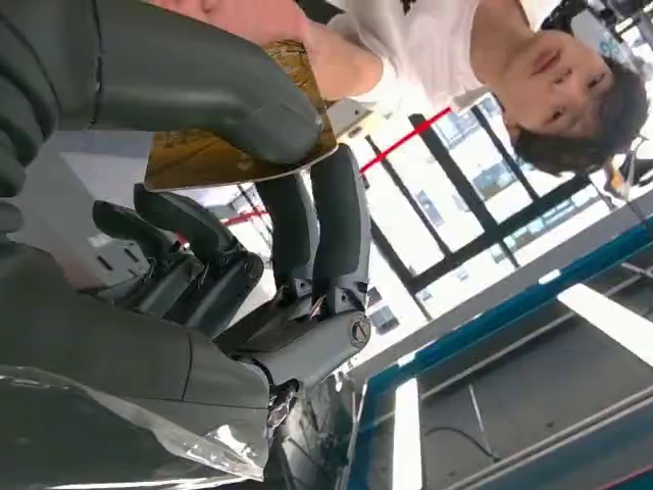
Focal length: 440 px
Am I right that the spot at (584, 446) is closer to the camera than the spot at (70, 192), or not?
no

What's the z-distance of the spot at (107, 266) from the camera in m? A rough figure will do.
1.0

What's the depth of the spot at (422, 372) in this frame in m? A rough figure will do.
3.8

